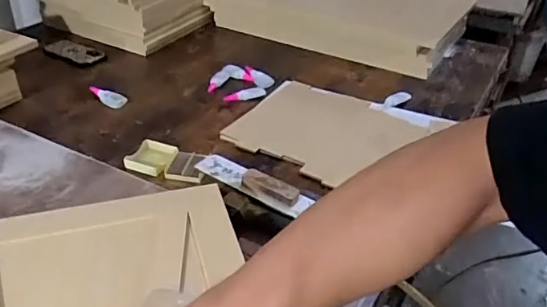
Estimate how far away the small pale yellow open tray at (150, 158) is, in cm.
92.3
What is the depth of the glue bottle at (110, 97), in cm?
110.2
